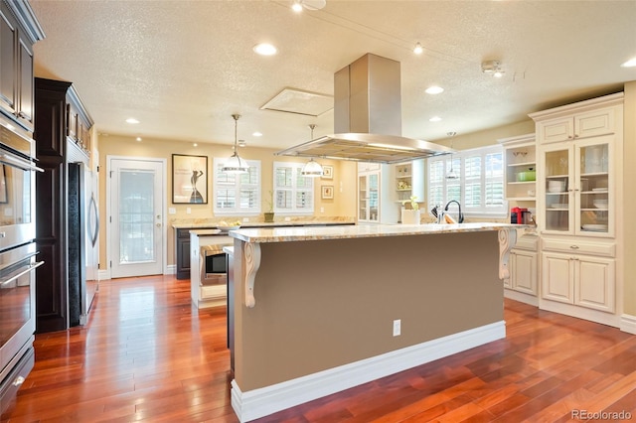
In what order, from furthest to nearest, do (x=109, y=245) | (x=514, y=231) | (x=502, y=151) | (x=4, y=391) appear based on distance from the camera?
(x=109, y=245)
(x=502, y=151)
(x=514, y=231)
(x=4, y=391)

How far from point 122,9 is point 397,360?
3060mm

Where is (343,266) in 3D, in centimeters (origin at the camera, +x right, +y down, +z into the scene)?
(18, 39, 246)

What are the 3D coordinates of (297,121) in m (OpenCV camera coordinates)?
(-0.29, -1.28, 4.96)

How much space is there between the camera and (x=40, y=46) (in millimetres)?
2668

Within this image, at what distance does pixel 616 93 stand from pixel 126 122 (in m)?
6.05

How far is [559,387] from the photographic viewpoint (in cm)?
243

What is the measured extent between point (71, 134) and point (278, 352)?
3.25 metres

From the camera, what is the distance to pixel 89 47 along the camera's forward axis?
267cm

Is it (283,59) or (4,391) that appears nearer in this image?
(4,391)

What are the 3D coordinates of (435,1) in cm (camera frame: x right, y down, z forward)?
(70, -125, 207)

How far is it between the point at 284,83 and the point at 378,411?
2.91 meters

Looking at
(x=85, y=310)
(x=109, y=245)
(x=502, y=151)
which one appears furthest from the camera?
(x=109, y=245)

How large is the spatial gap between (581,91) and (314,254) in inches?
138

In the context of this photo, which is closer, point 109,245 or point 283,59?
point 283,59

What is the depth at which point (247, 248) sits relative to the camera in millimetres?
1983

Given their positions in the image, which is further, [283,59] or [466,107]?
[466,107]

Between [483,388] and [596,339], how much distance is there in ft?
5.76

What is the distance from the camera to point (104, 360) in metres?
2.84

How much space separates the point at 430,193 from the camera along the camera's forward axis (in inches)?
248

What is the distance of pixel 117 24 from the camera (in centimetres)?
233

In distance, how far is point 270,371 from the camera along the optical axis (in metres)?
2.19

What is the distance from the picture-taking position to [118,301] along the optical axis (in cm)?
461
